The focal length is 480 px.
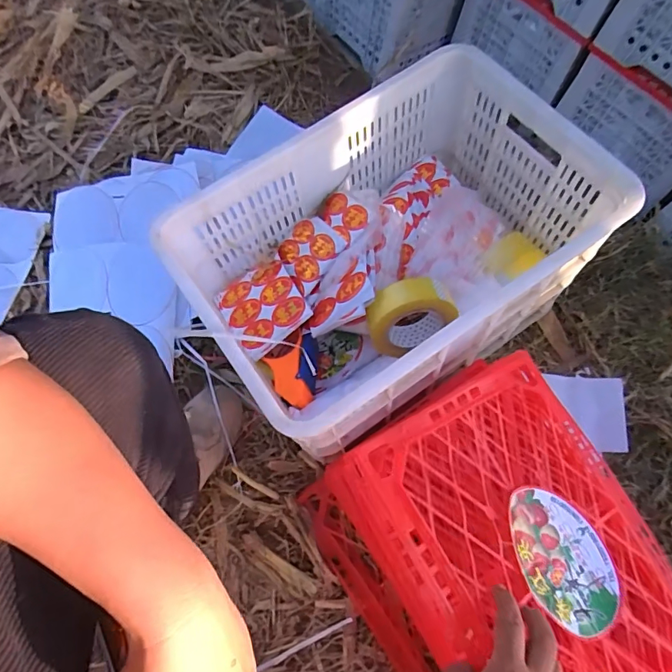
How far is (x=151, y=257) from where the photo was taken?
0.858 m

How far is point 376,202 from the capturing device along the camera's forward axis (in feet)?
2.311

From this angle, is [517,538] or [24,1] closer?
[517,538]

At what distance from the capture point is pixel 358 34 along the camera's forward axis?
3.425ft

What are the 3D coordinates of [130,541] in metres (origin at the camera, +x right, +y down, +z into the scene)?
(-0.120, 0.120, 0.279)

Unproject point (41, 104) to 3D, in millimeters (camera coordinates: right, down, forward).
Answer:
(-607, -478, 987)

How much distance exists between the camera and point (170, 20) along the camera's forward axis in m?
1.058

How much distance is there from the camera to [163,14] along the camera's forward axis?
3.480 ft

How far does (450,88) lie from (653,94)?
15.16 inches

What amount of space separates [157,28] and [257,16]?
22.3 cm

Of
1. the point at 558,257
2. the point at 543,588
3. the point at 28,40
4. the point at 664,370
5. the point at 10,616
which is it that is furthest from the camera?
the point at 28,40

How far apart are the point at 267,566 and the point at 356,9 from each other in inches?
43.16

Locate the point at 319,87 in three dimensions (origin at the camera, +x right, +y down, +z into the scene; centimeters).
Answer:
(-3.6, -54.0, 103.7)

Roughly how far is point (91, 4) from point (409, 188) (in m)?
0.903

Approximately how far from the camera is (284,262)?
73.6 centimetres

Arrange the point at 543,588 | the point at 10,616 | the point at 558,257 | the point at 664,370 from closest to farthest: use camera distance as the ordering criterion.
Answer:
the point at 10,616, the point at 543,588, the point at 558,257, the point at 664,370

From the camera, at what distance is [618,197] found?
1.947 feet

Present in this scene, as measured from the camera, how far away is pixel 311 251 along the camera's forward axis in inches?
28.71

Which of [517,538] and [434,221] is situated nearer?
[517,538]

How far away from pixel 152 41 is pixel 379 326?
34.51 inches

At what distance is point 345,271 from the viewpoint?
68.9 centimetres

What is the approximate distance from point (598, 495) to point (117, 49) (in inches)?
47.99

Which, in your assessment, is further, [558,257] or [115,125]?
[115,125]
